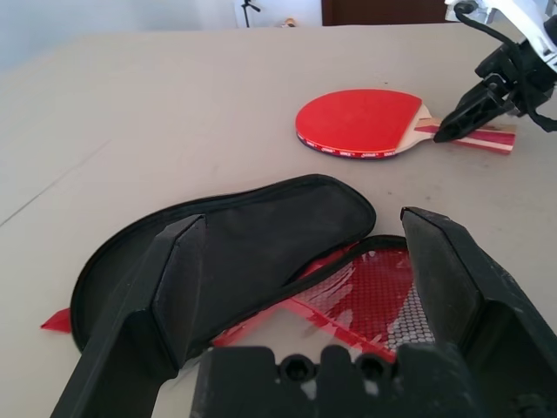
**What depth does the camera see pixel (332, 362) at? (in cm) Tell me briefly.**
Pixel (332, 362) sits about 6.2 cm away.

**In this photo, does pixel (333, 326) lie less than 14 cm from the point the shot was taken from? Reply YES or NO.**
NO.

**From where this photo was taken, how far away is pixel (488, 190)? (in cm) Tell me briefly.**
Maybe 34.6 cm.

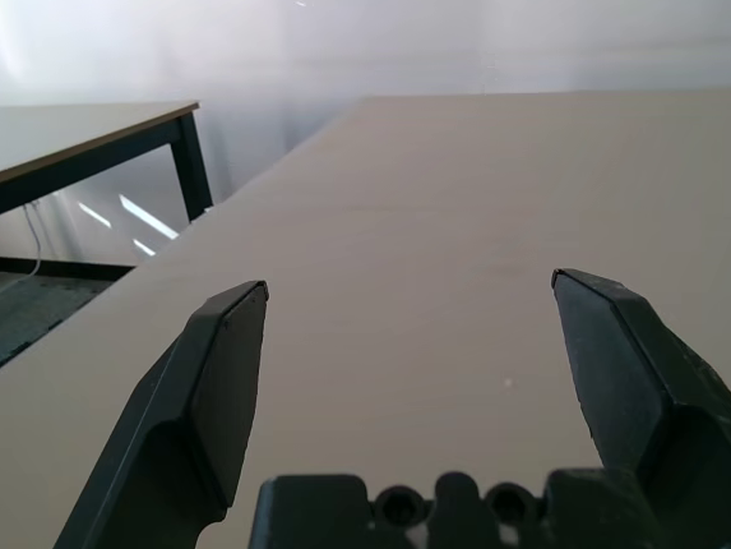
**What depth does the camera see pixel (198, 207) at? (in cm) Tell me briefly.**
Pixel (198, 207) sits about 125.4 cm away.

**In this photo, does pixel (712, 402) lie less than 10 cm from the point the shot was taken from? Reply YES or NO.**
YES.

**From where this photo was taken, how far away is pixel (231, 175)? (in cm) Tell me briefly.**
Maybe 170.5 cm.

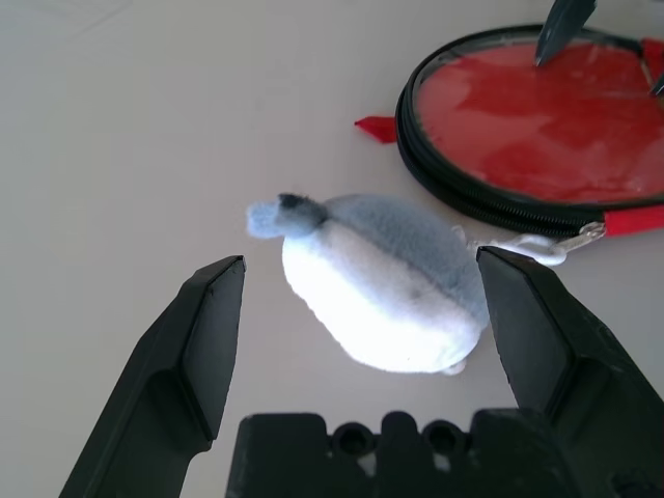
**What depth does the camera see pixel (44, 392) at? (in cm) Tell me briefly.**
Pixel (44, 392) sits about 19.7 cm away.

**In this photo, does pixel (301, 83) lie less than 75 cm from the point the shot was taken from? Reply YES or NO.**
YES.

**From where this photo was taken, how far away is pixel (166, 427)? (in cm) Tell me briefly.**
Maybe 7.7 cm.

